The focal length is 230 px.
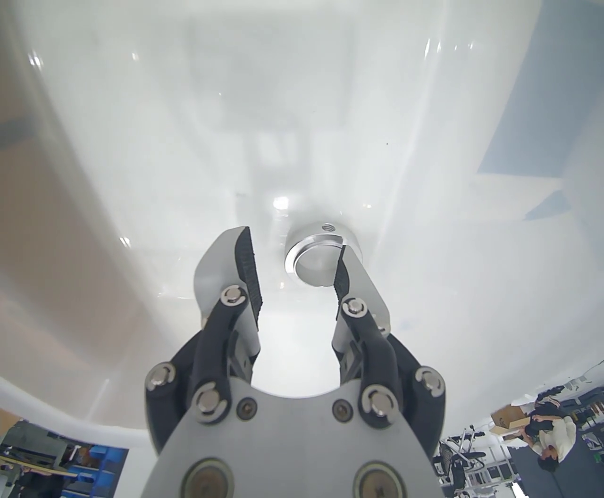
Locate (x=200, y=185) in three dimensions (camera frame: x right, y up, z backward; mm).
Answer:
(-51, 36, -122)

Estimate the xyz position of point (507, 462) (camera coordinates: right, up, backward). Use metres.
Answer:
(3.560, -3.511, -3.228)

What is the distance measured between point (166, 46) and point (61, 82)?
0.052 metres

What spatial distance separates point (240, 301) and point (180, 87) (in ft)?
0.312

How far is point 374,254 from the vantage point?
0.517ft

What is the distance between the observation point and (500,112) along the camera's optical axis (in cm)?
10.1

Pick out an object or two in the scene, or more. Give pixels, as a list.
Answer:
- clear bin (142, 140)

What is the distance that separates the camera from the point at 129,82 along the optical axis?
91 millimetres

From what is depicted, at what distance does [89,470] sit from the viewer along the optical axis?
2899 millimetres

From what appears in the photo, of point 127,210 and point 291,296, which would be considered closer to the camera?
point 127,210

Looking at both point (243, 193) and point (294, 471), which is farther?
point (243, 193)

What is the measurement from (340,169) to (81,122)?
0.422 ft

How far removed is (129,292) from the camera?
15.3 centimetres

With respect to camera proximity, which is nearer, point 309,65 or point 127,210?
point 309,65

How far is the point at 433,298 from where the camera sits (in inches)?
7.65

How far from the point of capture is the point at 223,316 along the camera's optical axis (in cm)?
8.1

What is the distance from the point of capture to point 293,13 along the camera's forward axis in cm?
8.0

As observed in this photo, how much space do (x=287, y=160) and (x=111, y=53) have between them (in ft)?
0.283
